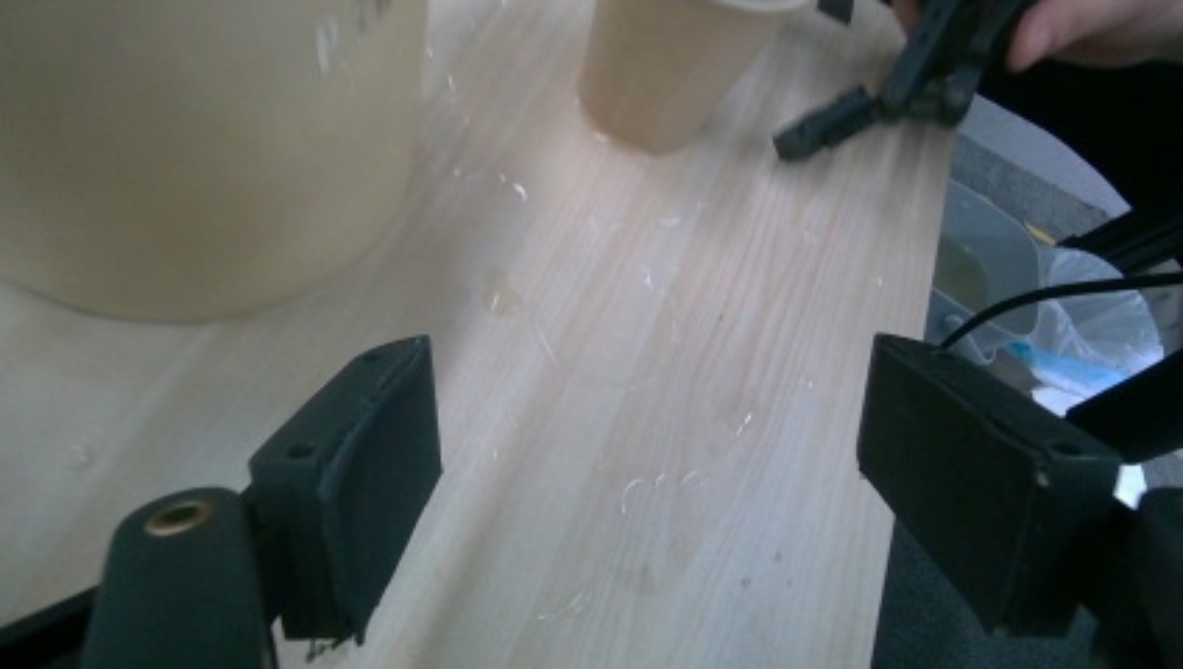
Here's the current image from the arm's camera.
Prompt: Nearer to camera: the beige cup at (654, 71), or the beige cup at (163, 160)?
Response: The closer one is the beige cup at (163, 160).

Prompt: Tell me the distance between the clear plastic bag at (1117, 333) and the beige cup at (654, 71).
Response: 106.9cm

